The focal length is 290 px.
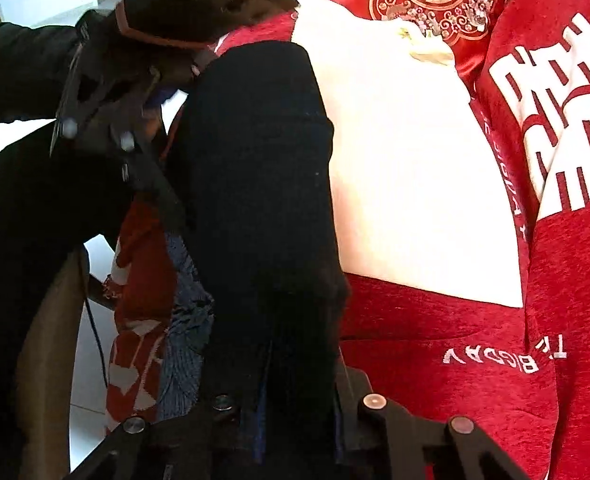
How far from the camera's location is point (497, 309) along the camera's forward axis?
10.90 inches

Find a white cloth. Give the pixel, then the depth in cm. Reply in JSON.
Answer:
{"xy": [404, 176], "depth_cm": 29.4}

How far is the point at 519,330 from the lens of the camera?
0.964 ft

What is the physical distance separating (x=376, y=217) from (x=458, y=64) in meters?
0.469

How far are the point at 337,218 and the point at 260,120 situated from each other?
0.156 m

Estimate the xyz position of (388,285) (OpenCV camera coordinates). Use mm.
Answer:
(83, 40, 248)

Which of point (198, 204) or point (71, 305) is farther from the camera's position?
point (71, 305)

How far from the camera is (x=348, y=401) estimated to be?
0.246ft

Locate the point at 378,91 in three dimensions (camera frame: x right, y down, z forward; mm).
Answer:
(112, -205, 351)

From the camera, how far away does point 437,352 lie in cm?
24.6

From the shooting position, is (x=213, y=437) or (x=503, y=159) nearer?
(x=213, y=437)

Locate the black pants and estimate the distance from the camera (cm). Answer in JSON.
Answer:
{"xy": [255, 196], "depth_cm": 10.8}

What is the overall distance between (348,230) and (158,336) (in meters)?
0.186

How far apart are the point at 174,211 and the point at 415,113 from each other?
1.150ft

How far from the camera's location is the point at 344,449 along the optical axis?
0.190 feet

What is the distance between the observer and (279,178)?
4.29 inches

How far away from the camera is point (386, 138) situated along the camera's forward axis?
12.32 inches

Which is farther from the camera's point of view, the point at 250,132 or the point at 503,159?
the point at 503,159

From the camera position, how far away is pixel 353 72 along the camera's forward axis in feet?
1.174
